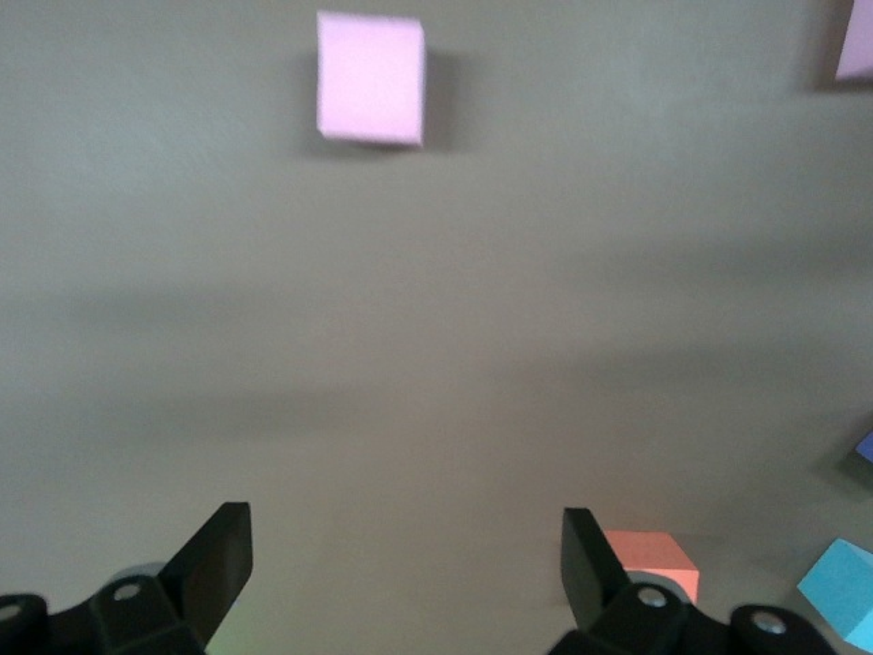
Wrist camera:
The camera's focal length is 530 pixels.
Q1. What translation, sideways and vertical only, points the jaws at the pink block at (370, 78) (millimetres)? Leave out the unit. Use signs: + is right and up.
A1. [-31, 197]

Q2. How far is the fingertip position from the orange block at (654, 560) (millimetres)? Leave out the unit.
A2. 331

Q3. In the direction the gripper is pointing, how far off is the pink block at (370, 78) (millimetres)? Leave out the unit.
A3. 158

